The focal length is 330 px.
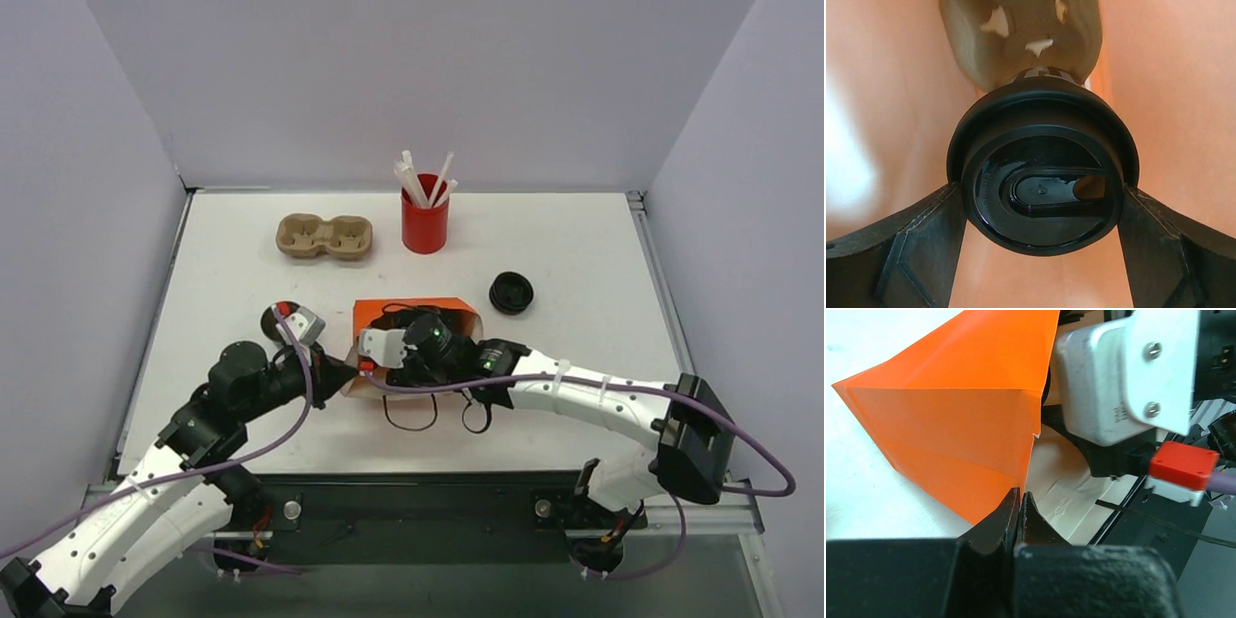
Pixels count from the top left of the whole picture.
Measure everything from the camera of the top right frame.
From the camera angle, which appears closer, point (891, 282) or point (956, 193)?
point (891, 282)

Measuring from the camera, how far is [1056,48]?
20.1cm

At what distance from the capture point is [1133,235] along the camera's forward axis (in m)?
0.12

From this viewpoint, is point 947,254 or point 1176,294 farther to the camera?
point 947,254

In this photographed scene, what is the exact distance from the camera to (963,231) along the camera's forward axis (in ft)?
0.47

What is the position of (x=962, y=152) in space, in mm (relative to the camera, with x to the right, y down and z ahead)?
(-29, -1, 142)

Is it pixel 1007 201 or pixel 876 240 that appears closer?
pixel 876 240

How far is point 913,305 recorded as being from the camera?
0.09 meters

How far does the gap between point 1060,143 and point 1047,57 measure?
9.5 centimetres

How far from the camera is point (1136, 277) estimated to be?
11.6cm

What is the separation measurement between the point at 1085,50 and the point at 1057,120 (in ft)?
0.31

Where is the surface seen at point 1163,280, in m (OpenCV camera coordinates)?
(0.037, 0.035, 0.090)

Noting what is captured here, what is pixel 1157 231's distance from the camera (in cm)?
9.4

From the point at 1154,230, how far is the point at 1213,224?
157 millimetres

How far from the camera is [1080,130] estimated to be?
0.12 metres

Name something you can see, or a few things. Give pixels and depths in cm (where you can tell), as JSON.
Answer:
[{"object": "bag", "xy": [1192, 64]}, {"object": "takeout coffee cup", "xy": [1042, 187], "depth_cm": 13.9}]

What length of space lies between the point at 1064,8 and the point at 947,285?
0.16 meters

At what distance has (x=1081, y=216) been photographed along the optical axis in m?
0.14
